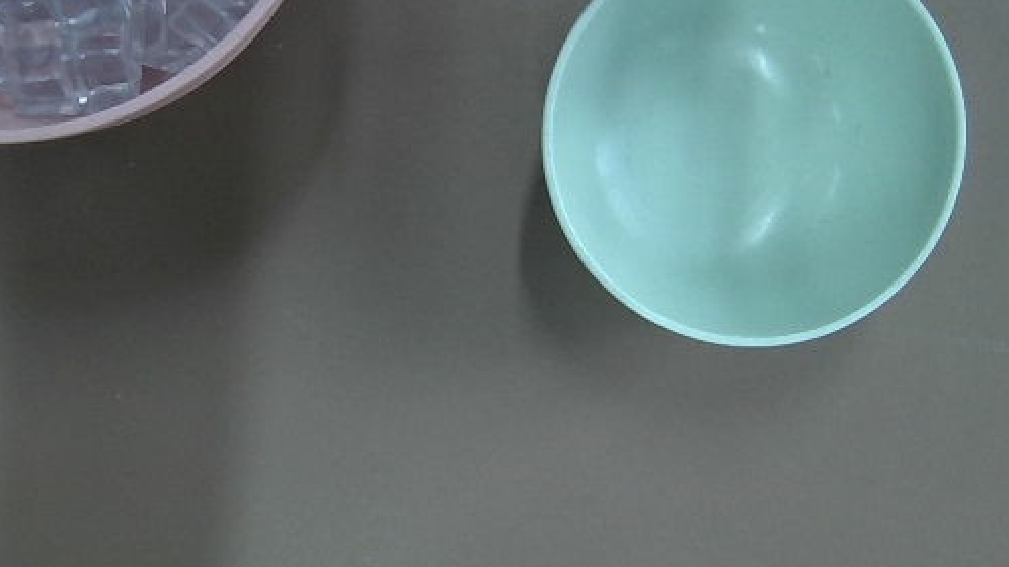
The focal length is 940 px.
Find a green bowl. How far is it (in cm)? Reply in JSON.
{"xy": [754, 142], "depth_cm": 34.8}
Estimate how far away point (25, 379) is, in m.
0.356
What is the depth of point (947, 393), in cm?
35.7
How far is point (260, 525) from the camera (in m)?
0.357
